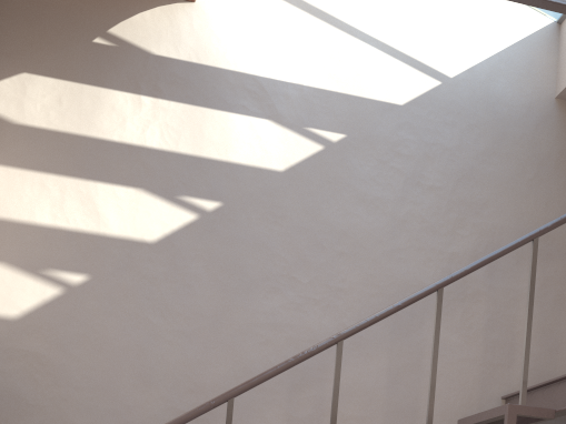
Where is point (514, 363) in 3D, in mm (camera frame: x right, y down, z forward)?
(1483, 927, 6475)

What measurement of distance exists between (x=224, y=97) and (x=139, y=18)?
64 cm

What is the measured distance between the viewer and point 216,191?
21.3 feet

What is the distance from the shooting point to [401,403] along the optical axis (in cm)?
629

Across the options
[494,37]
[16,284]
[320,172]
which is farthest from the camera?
[494,37]

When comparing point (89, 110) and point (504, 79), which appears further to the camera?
point (504, 79)

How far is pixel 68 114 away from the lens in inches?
256

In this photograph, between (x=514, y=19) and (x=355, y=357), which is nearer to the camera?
(x=355, y=357)

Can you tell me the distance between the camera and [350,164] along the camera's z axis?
669 centimetres

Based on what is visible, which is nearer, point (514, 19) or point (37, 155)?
point (37, 155)

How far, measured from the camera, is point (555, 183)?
6.87m

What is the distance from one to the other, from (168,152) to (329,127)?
3.30 ft

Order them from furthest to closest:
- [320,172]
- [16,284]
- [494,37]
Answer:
1. [494,37]
2. [320,172]
3. [16,284]

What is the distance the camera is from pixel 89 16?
6.69m

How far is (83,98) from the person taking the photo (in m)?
6.55

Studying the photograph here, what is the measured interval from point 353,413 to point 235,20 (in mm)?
2477

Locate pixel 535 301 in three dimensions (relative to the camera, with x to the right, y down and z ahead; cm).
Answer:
(164, 54, 662)

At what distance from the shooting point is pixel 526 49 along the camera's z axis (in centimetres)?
710

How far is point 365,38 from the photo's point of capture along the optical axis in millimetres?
6939

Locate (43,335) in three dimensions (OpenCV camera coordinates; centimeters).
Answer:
(-138, 72, 610)

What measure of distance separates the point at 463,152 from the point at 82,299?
101 inches

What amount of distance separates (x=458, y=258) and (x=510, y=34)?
154 cm

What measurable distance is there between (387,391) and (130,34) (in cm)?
258
